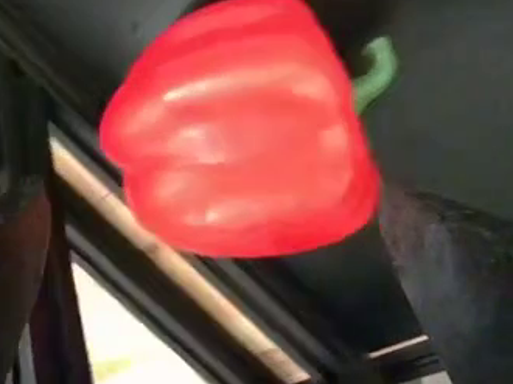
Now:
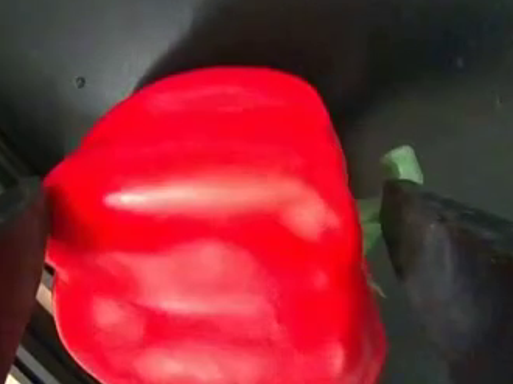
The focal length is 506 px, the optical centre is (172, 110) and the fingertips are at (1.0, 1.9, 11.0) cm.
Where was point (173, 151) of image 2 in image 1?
[197, 61]
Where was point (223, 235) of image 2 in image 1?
[241, 106]
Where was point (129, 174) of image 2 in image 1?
[166, 84]
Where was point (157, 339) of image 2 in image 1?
[204, 187]
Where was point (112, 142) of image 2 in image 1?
[153, 65]
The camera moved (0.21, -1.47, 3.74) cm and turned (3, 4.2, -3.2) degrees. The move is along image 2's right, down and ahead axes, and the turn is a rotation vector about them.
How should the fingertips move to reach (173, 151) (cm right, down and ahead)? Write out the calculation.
Same point in image 1: (197, 61)
Lens distortion: small
Corrected for the turn = (197, 61) rotated by (-3, -4.2, 3.2) degrees = (162, 88)
Disparity in y = 88 − 151 = -63 px
Pixels from centre = 88 − 110 = -22 px
Depth = (focal length × move down − pixels from centre × move ahead) / disparity = (506 × (-1.47) − (-22) × 3.74) / (-63) = (-743.82 − (-82.28)) / (-63) = -661.54 / (-63) = 10.5 cm
Right of the camera = (x − centre x) × depth / focal length = (173 − 172) × 10.5 / 506 = 0.0 cm
Down from the camera = (y − centre y) × depth / focal length = (151 − 110) × 10.5 / 506 = 0.9 cm
Offset = (right, down, depth) − fingertips = (0.0, 0.9, 10.5) − (1.0, 1.9, 11.0) = (-1.0, -1.0, -0.5) cm
Is that point where the fingertips would close? maybe
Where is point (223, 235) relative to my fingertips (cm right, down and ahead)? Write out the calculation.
Same point in image 1: (241, 106)
Lens distortion: small
Corrected for the turn = (241, 106) rotated by (-3, -4.2, 3.2) degrees = (203, 135)
Disparity in y = 135 − 235 = -100 px
Pixels from centre = 135 − 110 = 25 px
Depth = (focal length × move down − pixels from centre × move ahead) / disparity = (506 × (-1.47) − 25 × 3.74) / (-100) = (-743.82 − 93.5) / (-100) = -837.32 / (-100) = 8.4 cm
Right of the camera = (x − centre x) × depth / focal length = (223 − 172) × 8.4 / 506 = 0.8 cm
Down from the camera = (y − centre y) × depth / focal length = (235 − 110) × 8.4 / 506 = 2.1 cm
Offset = (right, down, depth) − fingertips = (0.8, 2.1, 8.4) − (1.0, 1.9, 11.0) = (-0.2, 0.2, -2.6) cm
Is that point where the fingertips would close? yes
